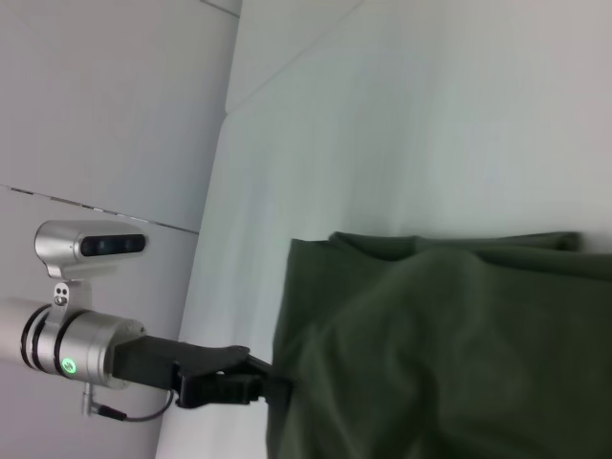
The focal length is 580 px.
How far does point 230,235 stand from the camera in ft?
2.774

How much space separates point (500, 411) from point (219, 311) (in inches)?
21.76

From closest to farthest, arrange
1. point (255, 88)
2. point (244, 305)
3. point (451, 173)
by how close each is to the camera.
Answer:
1. point (451, 173)
2. point (244, 305)
3. point (255, 88)

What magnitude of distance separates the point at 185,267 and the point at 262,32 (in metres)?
0.431

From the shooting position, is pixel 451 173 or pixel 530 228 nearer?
pixel 530 228

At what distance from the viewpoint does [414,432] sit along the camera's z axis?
1.177ft

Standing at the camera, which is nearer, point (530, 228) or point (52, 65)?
point (530, 228)

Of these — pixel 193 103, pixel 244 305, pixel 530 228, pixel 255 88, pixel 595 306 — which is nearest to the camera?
pixel 595 306

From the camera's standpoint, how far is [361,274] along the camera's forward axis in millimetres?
462

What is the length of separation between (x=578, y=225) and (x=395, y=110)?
234 mm

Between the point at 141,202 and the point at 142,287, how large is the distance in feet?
0.491

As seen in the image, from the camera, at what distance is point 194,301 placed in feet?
3.065

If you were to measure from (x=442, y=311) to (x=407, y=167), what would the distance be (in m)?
0.153

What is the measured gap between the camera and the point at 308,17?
0.767m

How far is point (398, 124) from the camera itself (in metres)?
0.507

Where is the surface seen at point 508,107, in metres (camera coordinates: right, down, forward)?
(0.132, -0.084, 0.391)

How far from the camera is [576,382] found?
28.3 cm

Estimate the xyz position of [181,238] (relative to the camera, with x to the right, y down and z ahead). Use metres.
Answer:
(-0.238, 0.011, 1.055)

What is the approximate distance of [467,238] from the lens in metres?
0.394

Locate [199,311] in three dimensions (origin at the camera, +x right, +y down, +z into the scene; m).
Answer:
(-0.173, 0.122, 0.895)

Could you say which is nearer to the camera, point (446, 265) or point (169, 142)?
point (446, 265)

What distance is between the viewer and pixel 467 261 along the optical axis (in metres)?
0.360

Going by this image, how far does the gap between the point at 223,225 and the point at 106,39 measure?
399 mm
